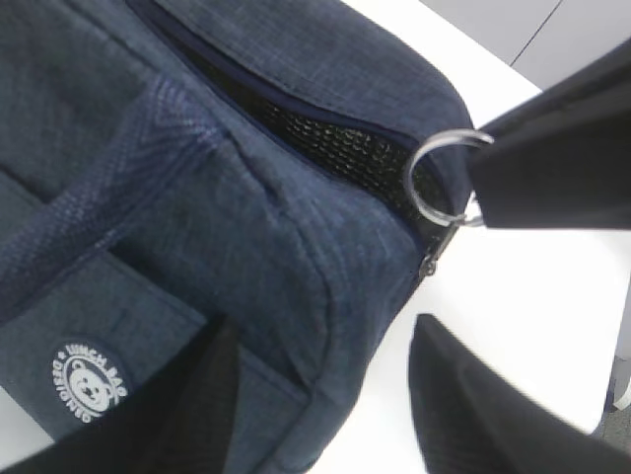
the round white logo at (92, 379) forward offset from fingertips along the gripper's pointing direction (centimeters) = 3.8
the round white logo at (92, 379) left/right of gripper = left
